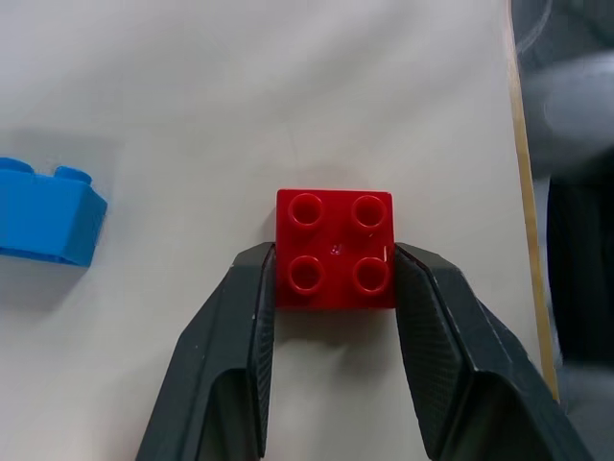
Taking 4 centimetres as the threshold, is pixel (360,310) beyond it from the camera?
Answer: Yes.
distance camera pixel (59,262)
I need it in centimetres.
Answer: Its depth is about 10.0 centimetres.
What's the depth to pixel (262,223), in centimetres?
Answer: That's 10.6 centimetres.
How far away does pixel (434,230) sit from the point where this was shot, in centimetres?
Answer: Maybe 11.0 centimetres.
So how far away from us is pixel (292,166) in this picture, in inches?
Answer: It's roughly 4.5 inches from the lens.
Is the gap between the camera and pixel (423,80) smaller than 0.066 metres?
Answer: No.
